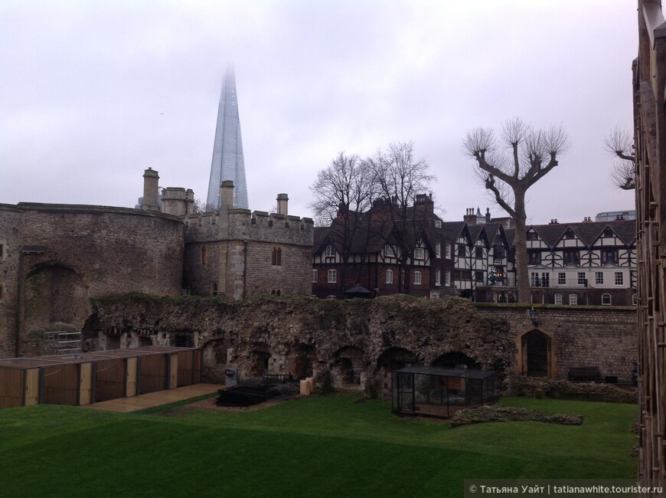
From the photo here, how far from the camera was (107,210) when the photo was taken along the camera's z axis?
2883 cm

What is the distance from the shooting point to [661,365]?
5617 millimetres

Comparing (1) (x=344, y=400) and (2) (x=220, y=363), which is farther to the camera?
(2) (x=220, y=363)

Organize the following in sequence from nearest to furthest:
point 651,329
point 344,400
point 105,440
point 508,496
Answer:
1. point 651,329
2. point 508,496
3. point 105,440
4. point 344,400

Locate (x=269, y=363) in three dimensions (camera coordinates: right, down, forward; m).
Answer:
(-2.75, 4.98, 24.86)

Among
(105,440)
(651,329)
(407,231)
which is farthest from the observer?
(407,231)

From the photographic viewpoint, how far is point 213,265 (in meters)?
32.8

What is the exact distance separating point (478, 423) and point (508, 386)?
463 centimetres

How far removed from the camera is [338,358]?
23344 millimetres

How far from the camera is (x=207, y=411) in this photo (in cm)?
1961

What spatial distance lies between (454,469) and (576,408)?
866cm

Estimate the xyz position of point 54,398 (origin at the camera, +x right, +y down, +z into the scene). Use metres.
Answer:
(-9.71, 5.22, 19.94)

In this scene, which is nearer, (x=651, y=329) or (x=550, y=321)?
(x=651, y=329)

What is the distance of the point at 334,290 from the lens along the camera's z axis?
44281 millimetres

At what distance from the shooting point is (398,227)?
40.4m

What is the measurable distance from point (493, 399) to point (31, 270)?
71.8 feet

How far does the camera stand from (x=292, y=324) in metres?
24.2

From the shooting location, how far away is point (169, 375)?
2402 centimetres

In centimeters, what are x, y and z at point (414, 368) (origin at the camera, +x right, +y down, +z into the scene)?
(274, 403, 1922)

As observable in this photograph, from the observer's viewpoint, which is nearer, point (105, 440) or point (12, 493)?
point (12, 493)

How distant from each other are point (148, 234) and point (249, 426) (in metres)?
17.9

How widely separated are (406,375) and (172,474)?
9.71 m

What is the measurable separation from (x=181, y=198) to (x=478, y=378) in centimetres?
2442
